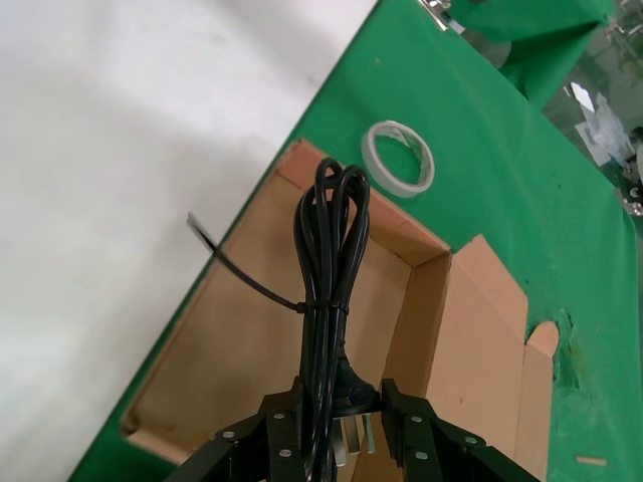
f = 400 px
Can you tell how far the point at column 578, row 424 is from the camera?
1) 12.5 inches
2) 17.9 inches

2

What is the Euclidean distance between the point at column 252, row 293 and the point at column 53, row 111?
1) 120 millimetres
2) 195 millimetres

2

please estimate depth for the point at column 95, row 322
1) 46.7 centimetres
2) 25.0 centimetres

2

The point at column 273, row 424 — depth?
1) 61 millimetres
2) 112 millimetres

2

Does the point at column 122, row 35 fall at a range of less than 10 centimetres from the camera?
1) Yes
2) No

2

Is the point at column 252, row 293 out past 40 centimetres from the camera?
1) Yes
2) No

2

